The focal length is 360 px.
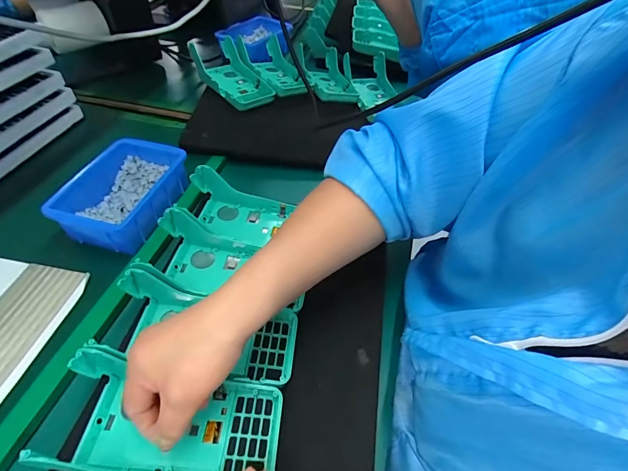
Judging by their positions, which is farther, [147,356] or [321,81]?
[321,81]

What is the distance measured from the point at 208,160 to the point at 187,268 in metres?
0.203

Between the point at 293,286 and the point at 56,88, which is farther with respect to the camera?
the point at 56,88

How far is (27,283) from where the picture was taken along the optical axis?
378mm

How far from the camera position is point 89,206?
0.436 m

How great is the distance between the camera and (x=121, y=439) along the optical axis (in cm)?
28.9

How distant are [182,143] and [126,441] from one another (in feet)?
1.250

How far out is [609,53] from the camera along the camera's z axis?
0.178 meters

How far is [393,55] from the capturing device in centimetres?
73.4

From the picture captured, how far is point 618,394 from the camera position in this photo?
0.138 metres

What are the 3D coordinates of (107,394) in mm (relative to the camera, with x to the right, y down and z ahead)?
(-176, 136, 306)

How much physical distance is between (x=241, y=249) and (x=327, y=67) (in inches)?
21.00

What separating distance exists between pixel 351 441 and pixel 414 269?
0.192 m

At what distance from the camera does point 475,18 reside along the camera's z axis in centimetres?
31.3

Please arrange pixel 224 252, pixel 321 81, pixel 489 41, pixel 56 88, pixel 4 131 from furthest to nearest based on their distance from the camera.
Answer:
pixel 321 81 > pixel 56 88 > pixel 4 131 > pixel 224 252 > pixel 489 41

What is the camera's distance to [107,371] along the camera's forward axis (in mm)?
309

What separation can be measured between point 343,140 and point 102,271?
29.1 cm

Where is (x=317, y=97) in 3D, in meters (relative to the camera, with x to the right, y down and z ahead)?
(0.006, -0.239, 0.621)

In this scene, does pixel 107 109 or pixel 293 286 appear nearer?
pixel 293 286

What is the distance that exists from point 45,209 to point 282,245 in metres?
0.276

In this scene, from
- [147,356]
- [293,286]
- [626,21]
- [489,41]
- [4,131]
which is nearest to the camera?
[626,21]

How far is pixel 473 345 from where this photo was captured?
197mm

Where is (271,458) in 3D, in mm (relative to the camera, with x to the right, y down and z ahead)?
(-33, 177, 283)
